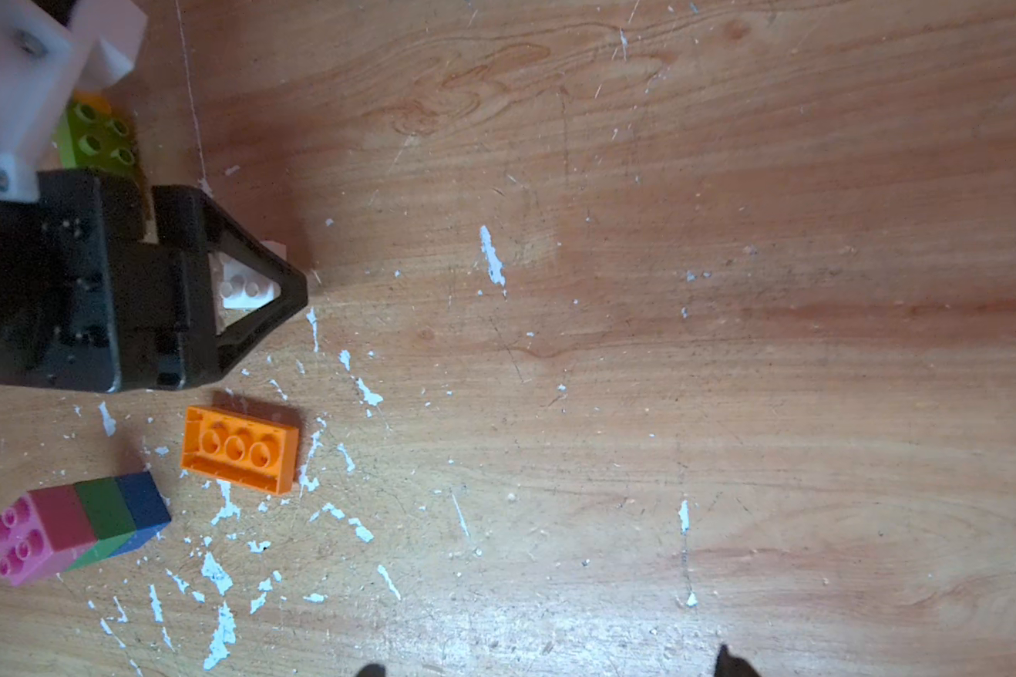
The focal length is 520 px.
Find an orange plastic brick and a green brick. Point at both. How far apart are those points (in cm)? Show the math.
Orange plastic brick: at (237, 449), depth ≈ 27.4 cm
Green brick: at (99, 493), depth ≈ 27.2 cm
Gap in the image plane ≈ 7.5 cm
Depth gap = 27.4 − 27.2 = 0.2 cm
Distance = √(gap in the image plane² + depth gap²) = √(7.5² + 0.2²) = 7.5 cm
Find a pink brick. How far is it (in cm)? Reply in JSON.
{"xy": [42, 532], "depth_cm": 24.3}
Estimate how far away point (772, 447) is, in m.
0.215
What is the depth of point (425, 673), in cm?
25.7
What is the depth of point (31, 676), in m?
0.328
